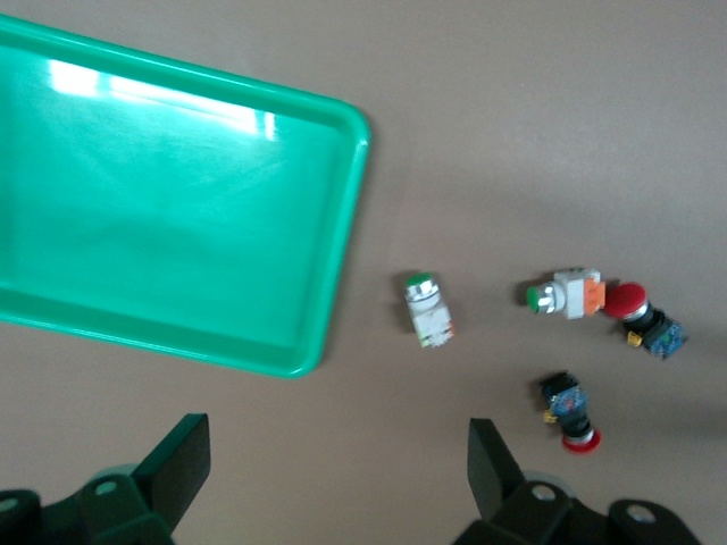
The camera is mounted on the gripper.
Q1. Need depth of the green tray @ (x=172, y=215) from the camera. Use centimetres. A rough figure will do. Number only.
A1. 39

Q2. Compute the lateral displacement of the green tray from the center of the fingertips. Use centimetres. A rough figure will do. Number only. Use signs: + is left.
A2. +16

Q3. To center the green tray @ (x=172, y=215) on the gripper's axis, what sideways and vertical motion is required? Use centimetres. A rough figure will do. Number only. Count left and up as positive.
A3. [+16, +10]

